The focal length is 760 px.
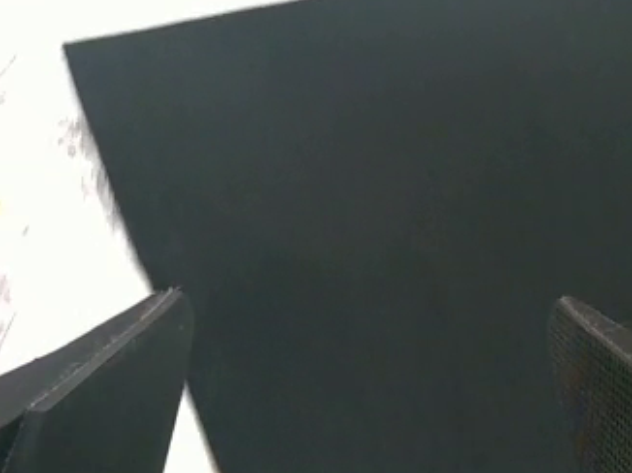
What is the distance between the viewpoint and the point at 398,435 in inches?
13.04

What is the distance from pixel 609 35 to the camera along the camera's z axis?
0.34 metres

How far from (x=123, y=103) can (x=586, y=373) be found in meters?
0.23

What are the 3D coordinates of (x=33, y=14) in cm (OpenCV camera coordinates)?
(-10.8, -8.5, 29.7)

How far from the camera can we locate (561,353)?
138mm

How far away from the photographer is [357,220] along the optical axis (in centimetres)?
32.2

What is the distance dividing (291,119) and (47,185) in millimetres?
99

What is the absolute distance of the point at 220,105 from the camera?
0.31 meters

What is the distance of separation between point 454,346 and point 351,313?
0.05 m

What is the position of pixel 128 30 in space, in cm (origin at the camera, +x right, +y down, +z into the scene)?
(-7.3, -8.1, 30.3)

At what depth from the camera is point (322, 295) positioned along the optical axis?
0.32 m

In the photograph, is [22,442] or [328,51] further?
[328,51]

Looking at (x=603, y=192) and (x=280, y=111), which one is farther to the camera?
(x=603, y=192)

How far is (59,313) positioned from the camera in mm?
305

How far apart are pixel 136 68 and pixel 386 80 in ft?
0.34

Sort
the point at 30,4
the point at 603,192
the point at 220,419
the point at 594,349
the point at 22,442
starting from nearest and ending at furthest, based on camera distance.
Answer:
the point at 22,442, the point at 594,349, the point at 30,4, the point at 220,419, the point at 603,192

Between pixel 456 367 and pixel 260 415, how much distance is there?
8.7cm

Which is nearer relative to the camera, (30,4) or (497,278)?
(30,4)

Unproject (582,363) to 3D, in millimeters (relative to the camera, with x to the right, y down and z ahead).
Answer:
(44, 21, 123)

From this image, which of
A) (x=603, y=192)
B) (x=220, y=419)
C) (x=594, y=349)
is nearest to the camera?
(x=594, y=349)

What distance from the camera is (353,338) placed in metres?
0.33

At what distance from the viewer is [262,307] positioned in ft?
1.04

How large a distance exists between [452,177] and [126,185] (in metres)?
0.14
